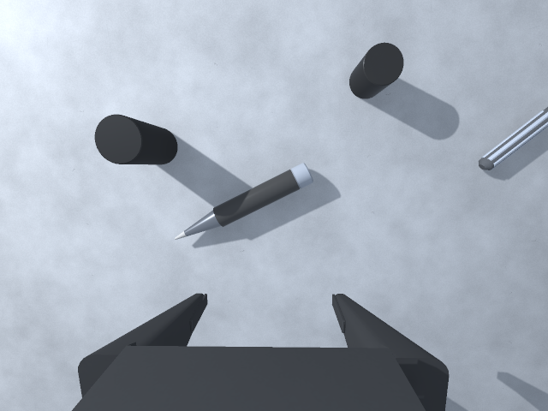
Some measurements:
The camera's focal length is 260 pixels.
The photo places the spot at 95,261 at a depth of 0.242 m.
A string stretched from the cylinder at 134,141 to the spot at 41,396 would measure 0.298 m.
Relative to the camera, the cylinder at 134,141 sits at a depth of 0.166 m.
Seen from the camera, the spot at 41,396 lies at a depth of 0.266 m.
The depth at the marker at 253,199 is 0.210 m.
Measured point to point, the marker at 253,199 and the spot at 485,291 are 0.228 m apart.
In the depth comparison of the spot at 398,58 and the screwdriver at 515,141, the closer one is the spot at 398,58.
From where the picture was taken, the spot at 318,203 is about 0.228 m away.
